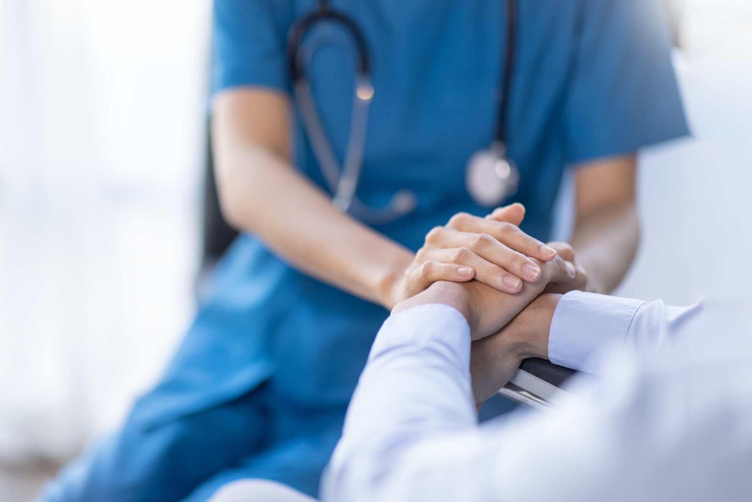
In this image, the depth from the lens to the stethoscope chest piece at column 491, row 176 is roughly 1.149 m.
